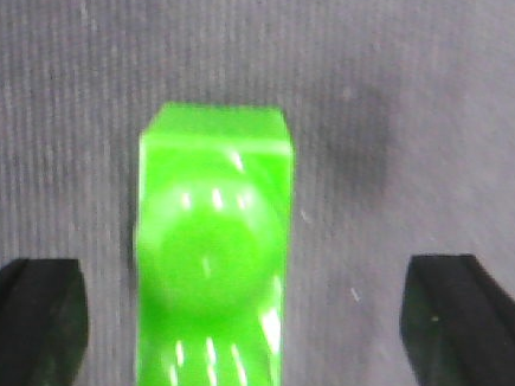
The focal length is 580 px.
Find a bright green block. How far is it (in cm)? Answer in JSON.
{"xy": [216, 181], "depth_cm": 10.8}
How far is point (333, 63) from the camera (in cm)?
14.7
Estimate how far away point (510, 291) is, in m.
0.159
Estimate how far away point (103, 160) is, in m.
0.153
